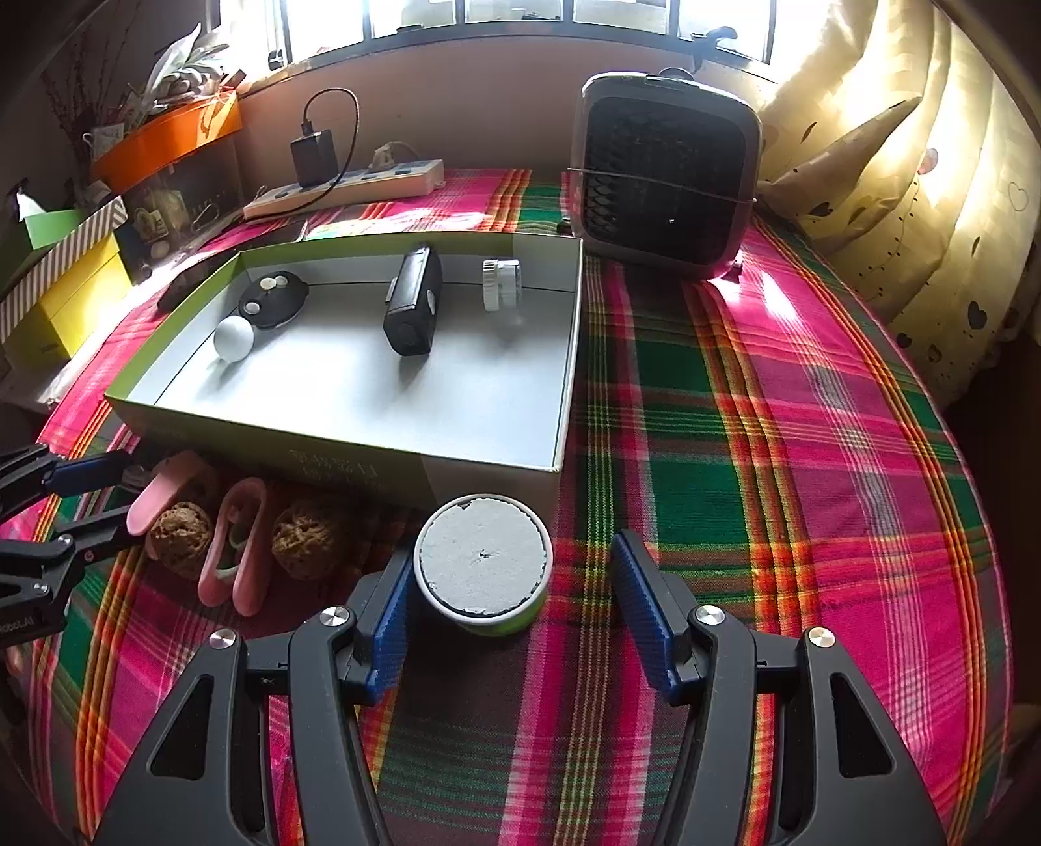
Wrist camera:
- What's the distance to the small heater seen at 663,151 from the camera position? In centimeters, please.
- 17.5 centimeters
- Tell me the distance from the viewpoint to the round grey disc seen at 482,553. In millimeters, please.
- 93 millimeters
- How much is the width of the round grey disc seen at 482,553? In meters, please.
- 0.030 meters
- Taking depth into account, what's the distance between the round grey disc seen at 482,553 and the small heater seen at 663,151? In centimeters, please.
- 22.6 centimeters
